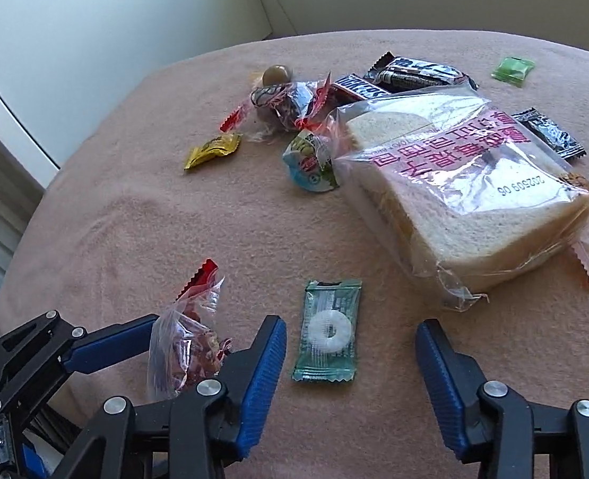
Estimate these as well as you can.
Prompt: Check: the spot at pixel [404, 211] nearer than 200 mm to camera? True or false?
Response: true

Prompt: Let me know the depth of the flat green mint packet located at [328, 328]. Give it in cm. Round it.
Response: 13 cm

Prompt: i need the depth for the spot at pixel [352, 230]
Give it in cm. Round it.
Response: 16 cm

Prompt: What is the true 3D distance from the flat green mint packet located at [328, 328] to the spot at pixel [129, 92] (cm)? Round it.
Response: 54 cm

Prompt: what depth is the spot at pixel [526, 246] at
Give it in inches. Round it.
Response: 4 in

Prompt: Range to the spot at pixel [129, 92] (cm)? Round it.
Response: 47 cm

